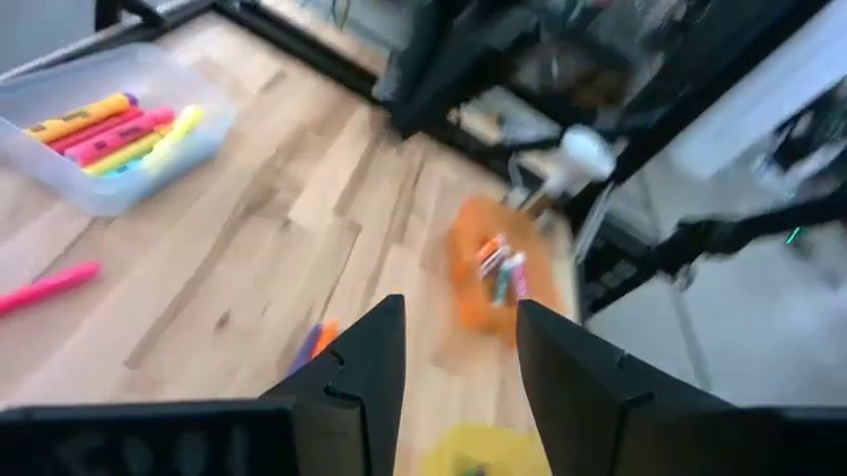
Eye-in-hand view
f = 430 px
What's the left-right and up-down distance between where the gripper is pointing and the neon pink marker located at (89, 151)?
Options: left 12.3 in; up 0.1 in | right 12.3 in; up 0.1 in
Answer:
left 12.3 in; up 0.1 in
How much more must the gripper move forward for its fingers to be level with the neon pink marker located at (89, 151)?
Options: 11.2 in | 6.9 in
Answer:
11.2 in
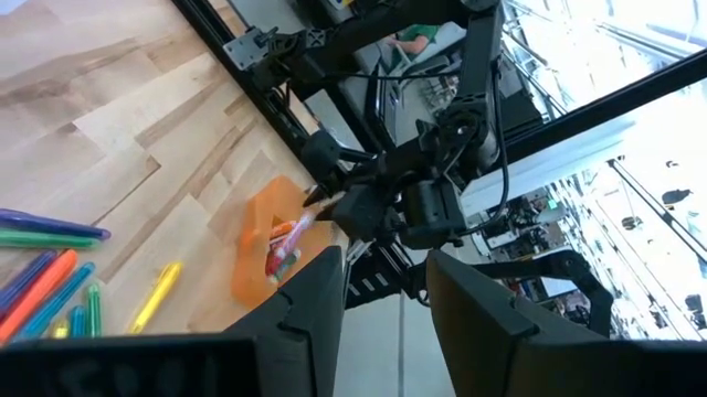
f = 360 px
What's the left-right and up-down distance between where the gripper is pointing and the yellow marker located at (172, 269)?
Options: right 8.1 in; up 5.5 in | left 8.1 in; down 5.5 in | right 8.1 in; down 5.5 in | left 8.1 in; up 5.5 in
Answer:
left 8.1 in; down 5.5 in
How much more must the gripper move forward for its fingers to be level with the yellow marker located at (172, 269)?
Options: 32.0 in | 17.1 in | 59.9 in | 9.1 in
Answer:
9.1 in
